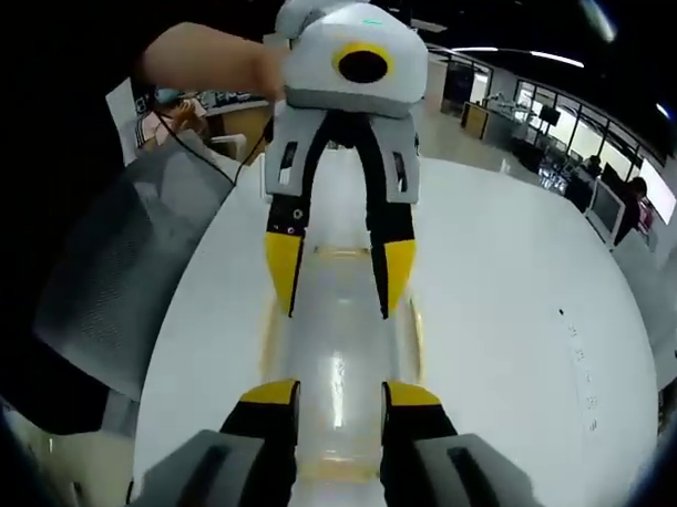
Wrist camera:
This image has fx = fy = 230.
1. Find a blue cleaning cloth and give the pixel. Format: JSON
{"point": null}
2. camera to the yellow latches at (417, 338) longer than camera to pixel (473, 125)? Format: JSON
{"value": false}
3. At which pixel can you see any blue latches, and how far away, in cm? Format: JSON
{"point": null, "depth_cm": null}
